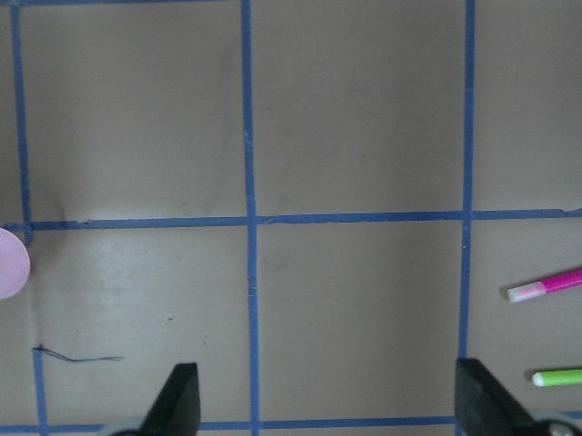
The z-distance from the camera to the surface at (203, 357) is 48.3 cm.
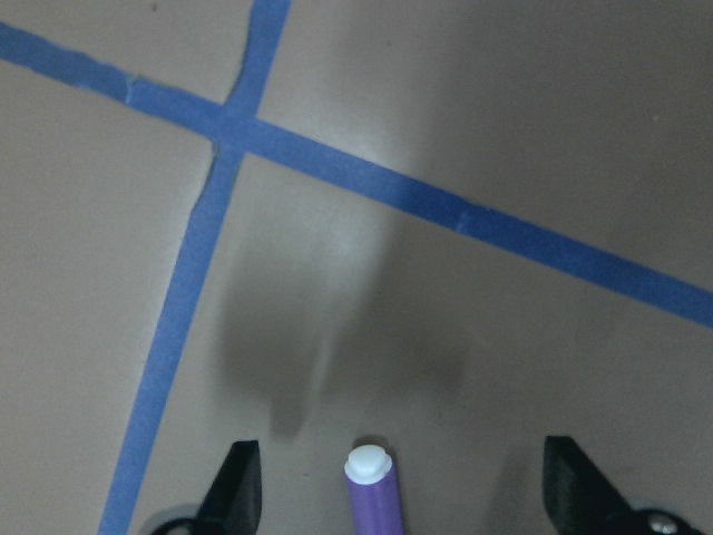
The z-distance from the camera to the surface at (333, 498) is 17.5 cm.
